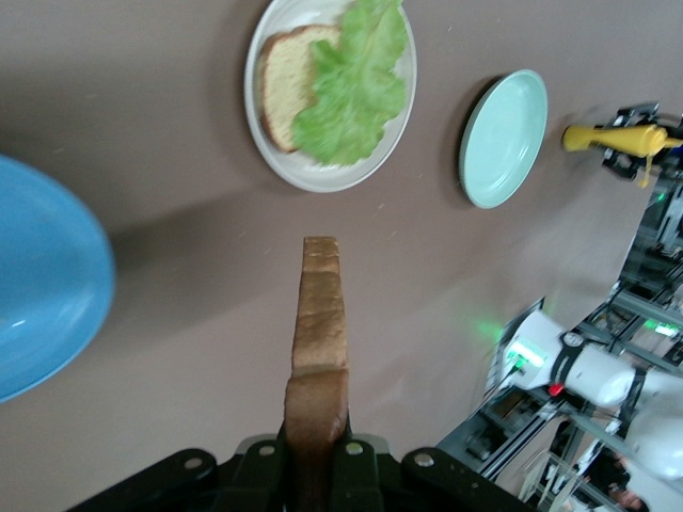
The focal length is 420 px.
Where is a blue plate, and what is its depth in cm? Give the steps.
Position in the image: (506, 125)
Opposite edges: (471, 200), (535, 73)
Span in pixels = √((535 - 471)² + (200 - 73)²) = 142 px
Actual span ≈ 20.2 cm
Depth = focal length × actual span / span in pixels = 420 × 20.2 / 142 = 59.7 cm
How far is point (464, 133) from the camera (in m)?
0.578
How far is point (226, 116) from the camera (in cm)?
36.7
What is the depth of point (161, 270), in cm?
38.4
